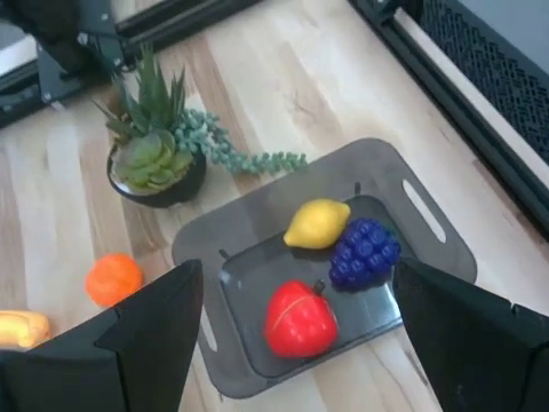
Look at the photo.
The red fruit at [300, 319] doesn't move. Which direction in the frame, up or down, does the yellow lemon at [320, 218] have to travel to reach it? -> down
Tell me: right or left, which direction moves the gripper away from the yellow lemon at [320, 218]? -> left
